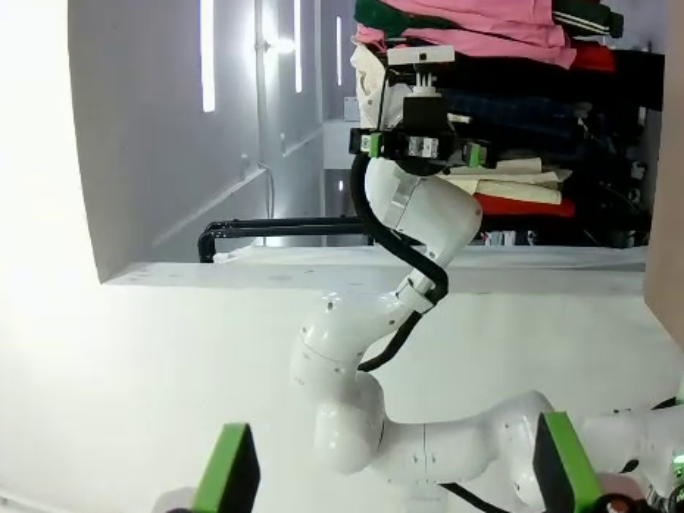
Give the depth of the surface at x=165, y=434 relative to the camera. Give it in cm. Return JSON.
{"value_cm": 219.8}
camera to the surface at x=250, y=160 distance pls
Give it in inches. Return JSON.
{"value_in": 160.7}
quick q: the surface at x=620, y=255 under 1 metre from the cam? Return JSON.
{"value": false}
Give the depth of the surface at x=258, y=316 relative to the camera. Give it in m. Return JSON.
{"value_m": 1.954}
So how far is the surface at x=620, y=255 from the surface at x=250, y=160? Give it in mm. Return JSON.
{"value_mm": 2828}
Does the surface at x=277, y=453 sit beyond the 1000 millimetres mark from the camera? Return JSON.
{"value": true}
